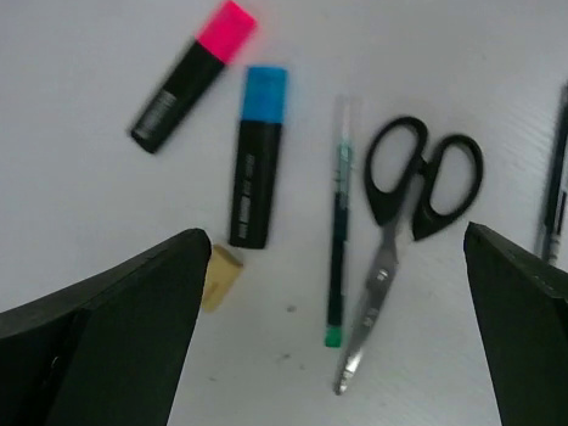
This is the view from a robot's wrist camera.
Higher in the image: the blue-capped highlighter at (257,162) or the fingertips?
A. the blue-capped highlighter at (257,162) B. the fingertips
A. the blue-capped highlighter at (257,162)
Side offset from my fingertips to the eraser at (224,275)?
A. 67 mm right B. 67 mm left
B. 67 mm left
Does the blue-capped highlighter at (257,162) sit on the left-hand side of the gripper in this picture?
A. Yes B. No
A. Yes
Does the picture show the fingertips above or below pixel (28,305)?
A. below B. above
B. above
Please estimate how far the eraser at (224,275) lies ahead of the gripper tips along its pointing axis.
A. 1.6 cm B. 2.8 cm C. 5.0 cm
C. 5.0 cm
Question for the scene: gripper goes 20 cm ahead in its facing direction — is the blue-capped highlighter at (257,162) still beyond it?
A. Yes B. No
B. No
